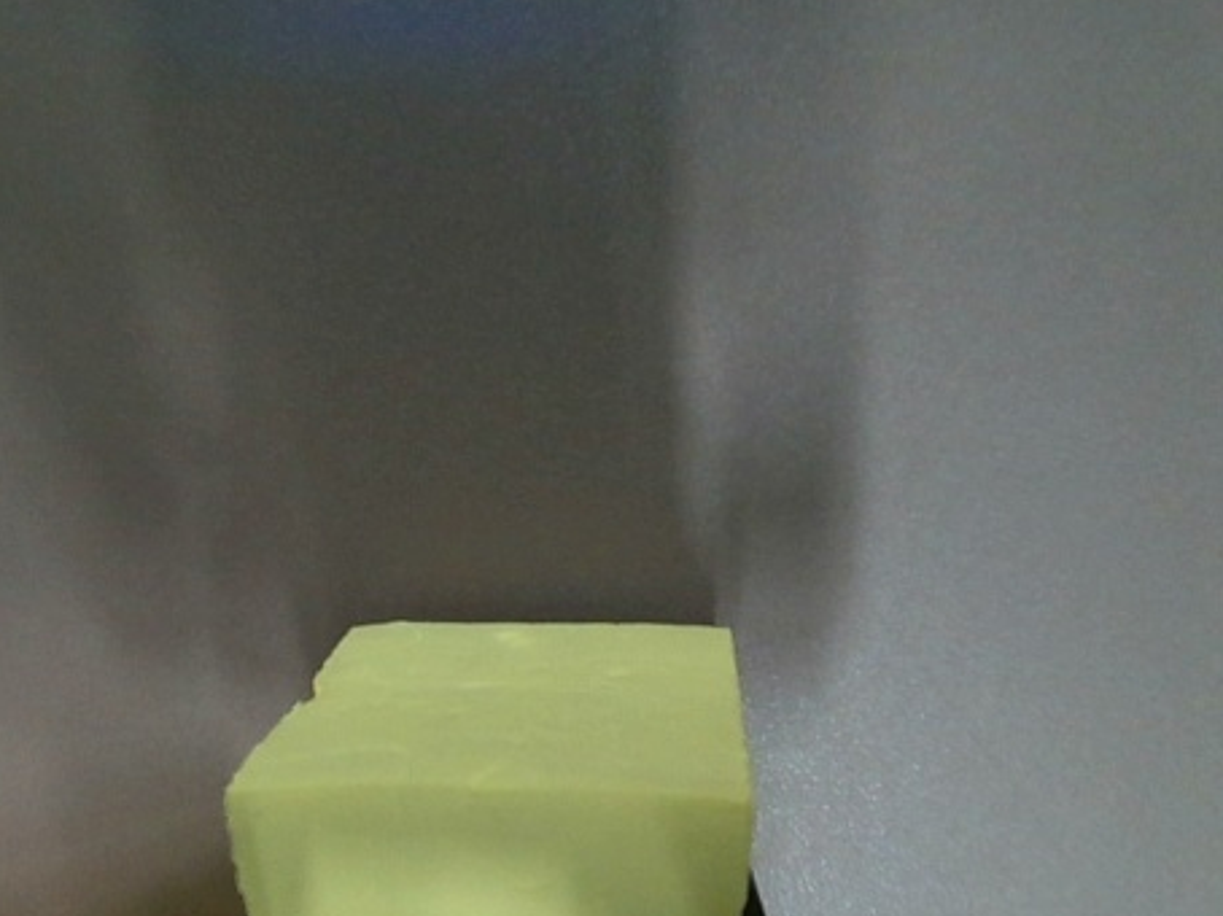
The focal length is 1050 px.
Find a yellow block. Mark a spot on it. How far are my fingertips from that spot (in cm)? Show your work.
Where the fingertips would meet: at (517, 887), depth: about 16.4 cm
Yellow block: at (491, 839), depth: about 11.7 cm
Forward = object depth - fingertip depth = 11.7 - 16.4 = -4.7 cm
Right of the fingertips: about 0.0 cm
Down from the fingertips: about -2.3 cm
Total distance = sqrt(forward^2 + right^2 + down^2) = sqrt((-4.7)^2 + 0.0^2 + (-2.3)^2) = 5.2 cm
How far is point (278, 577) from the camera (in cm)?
18.6
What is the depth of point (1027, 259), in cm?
17.1
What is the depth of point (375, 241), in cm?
17.5
